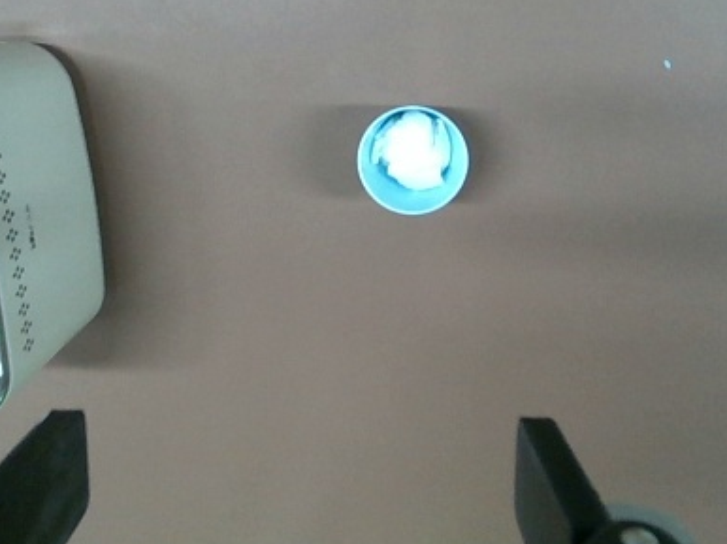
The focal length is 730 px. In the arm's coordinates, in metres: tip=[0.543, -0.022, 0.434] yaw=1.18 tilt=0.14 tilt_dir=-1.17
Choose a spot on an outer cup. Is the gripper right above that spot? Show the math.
Outer cup: at (400, 200)
Going straight down, the gripper lands at: (387, 163)
Gap right in the image: about 0.010 m
Gap up in the image: about -0.023 m
Image right, in the arm's axes = (cos(yaw), sin(yaw)) = (cos(1.18), sin(1.18)) = (0.381, 0.925)
Image up, in the arm's axes = (-sin(yaw), cos(yaw)) = (-0.925, 0.381)
Move = gap right * image right + gap up * image up = 0.010 * (0.381, 0.925) + (-0.023) * (-0.925, 0.381) = (0.025, 0.000) m
New position = tip + move = (0.543, -0.022) + (0.025, 0.000) = (0.568, -0.022) m
Length of the move = sqrt(0.025^2 + 0.000^2) = 0.025 m
Lined up (within 0.02 m)? 0.025 >= 0.02, so no
